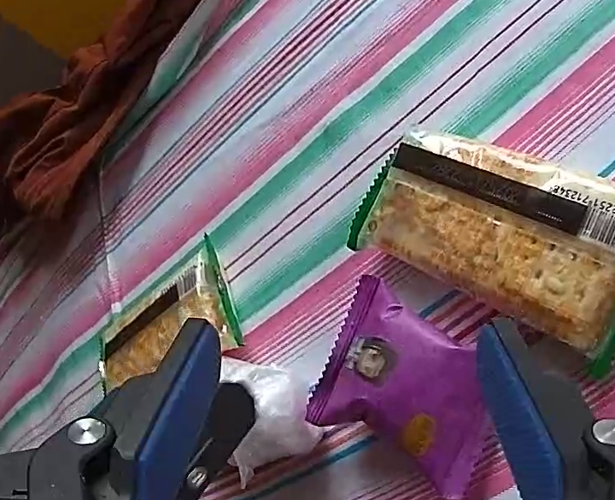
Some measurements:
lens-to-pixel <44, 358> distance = 37 centimeters
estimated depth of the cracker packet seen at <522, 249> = 15 centimeters
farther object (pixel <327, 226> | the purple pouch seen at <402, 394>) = Pixel <327, 226>
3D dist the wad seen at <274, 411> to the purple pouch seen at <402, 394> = 5 centimeters
